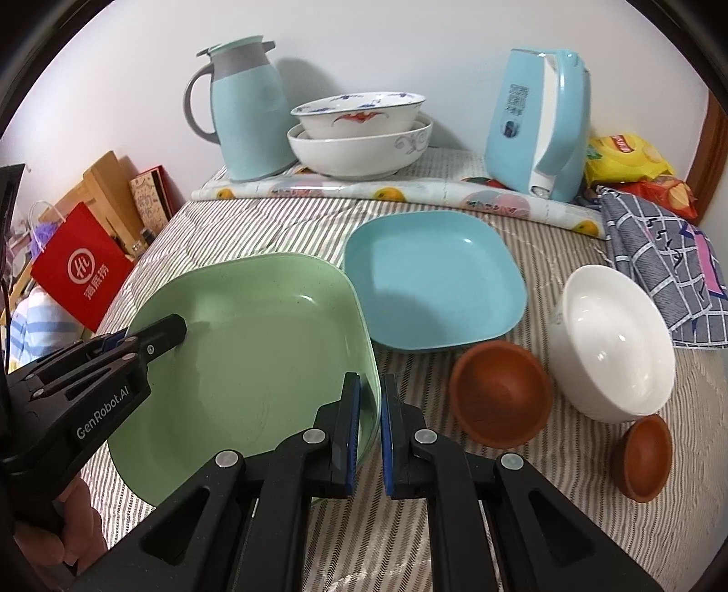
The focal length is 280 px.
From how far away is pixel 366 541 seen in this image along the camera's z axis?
0.132 meters

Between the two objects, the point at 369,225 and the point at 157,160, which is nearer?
the point at 369,225

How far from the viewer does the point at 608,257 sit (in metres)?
0.235

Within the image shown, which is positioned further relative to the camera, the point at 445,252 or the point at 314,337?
the point at 445,252

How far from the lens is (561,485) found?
0.133m

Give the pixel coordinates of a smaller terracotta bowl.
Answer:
(644, 458)

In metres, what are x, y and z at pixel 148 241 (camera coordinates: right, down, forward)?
(-0.542, -0.169, 0.512)

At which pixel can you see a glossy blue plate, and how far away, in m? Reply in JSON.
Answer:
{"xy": [432, 283], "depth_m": 0.235}

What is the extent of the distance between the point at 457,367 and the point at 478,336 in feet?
0.158

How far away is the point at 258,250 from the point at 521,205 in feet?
0.980

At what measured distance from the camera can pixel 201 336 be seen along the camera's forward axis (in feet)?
0.528

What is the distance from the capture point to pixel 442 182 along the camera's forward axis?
29.2 cm

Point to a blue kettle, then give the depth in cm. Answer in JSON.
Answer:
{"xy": [537, 123], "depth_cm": 22.1}

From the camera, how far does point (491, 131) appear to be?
29.4 cm

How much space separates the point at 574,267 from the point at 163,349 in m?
0.363

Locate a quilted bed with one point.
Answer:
[588, 482]

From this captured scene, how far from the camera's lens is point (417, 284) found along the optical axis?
0.236 meters

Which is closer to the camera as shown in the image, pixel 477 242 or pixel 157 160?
pixel 477 242

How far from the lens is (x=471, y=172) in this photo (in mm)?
349

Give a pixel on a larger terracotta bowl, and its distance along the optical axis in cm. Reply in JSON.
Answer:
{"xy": [501, 394], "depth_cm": 17.3}

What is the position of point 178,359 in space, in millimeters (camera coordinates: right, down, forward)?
(-125, 32, 151)

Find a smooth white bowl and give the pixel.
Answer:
(614, 342)

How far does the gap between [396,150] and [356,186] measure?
6.6cm
